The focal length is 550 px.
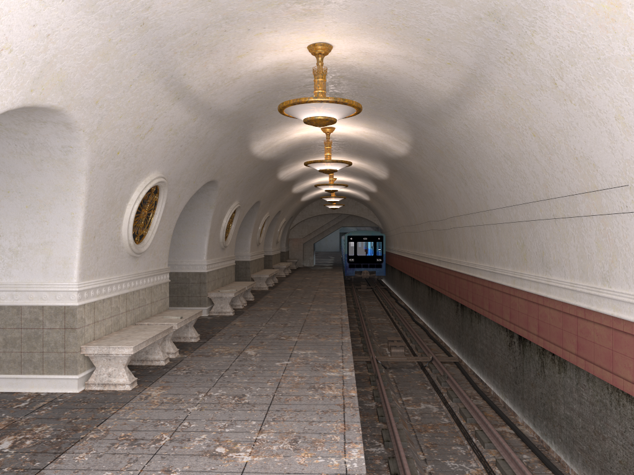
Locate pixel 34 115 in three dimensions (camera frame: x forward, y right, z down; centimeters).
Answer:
(496, -255, -110)

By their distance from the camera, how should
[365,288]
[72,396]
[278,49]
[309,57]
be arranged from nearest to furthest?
[72,396]
[278,49]
[309,57]
[365,288]

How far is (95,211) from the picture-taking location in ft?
20.8

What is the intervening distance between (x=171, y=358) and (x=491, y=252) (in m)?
5.52

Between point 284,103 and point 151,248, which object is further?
point 151,248

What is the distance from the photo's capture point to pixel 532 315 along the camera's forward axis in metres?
7.52

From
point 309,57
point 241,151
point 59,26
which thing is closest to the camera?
point 59,26

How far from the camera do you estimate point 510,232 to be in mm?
8231

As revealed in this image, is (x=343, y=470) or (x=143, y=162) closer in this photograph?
(x=343, y=470)

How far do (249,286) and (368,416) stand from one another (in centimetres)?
652

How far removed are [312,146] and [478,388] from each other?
681cm

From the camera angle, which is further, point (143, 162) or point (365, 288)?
point (365, 288)

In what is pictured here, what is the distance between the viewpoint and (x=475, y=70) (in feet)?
19.1

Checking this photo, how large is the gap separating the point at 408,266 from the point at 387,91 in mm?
13390

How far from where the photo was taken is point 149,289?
8.51 meters

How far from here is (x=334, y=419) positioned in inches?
205

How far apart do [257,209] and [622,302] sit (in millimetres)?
13353

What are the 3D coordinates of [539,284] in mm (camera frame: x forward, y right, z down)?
(7215, 2925, 614)

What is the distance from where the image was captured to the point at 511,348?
8.76m

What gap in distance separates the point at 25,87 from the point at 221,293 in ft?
27.5

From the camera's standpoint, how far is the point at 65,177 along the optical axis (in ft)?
19.1

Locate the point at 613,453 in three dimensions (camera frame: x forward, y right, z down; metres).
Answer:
(5.52, 2.98, 2.17)

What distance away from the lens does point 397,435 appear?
7022 mm
